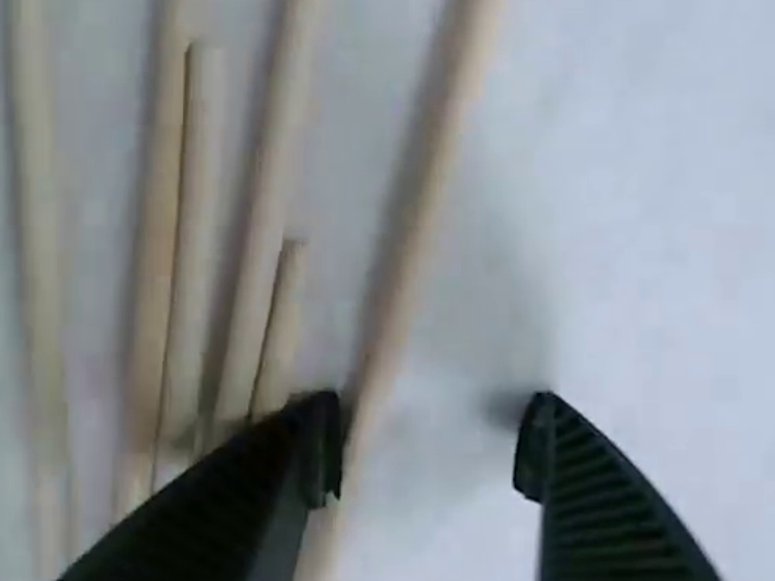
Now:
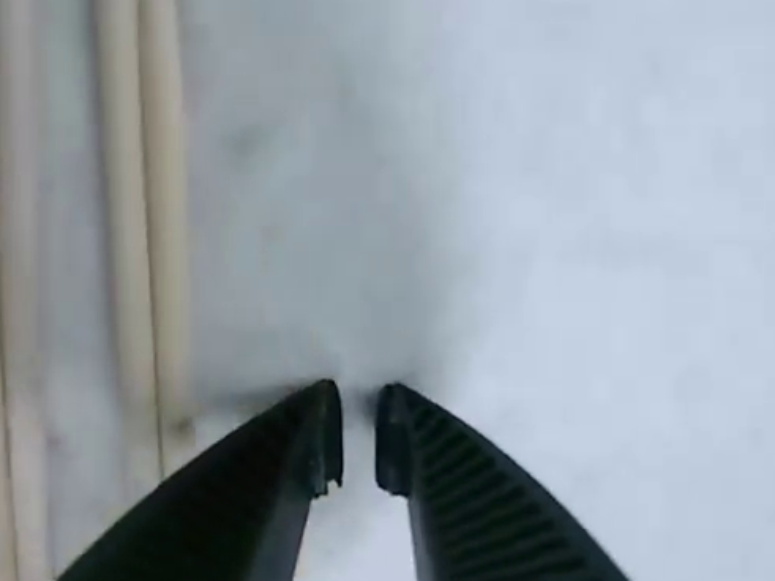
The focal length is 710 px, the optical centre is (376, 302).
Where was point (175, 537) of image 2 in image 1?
on the gripper
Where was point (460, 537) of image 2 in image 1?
on the gripper
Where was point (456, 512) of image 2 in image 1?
on the gripper
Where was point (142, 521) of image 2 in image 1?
on the gripper
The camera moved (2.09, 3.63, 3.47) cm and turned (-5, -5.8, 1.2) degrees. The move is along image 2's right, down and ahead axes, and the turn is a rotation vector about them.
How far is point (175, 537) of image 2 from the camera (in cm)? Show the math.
Match in image 1: it moves with the camera, so can't triangulate
Estimated depth ~ 9.1 cm
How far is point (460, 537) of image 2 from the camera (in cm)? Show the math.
Match in image 1: it moves with the camera, so can't triangulate
Estimated depth ~ 9.1 cm
